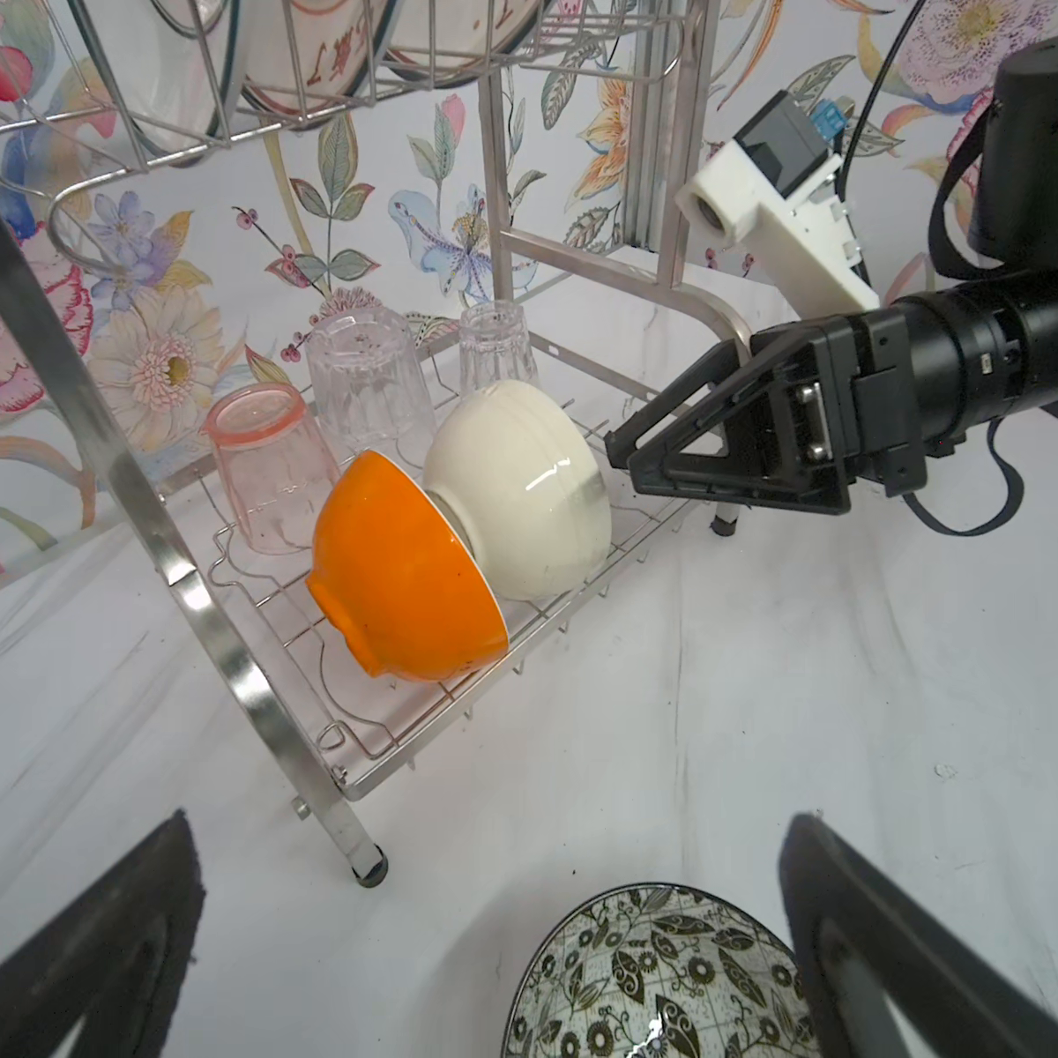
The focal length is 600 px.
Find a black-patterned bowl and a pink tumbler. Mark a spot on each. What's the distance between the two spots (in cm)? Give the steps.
Black-patterned bowl: at (643, 979), depth: about 23.9 cm
Pink tumbler: at (266, 477), depth: about 34.5 cm
Difference across the image: about 27.3 cm
Depth difference = 34.5 - 23.9 = 10.6 cm
Total distance = sqrt(difference across the image^2 + depth difference^2) = sqrt(27.3^2 + 10.6^2) = 29.3 cm
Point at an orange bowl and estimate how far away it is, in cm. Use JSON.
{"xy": [403, 567], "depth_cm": 25.0}
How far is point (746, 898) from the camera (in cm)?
27.1
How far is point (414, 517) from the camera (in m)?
0.250
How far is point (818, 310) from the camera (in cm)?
26.0
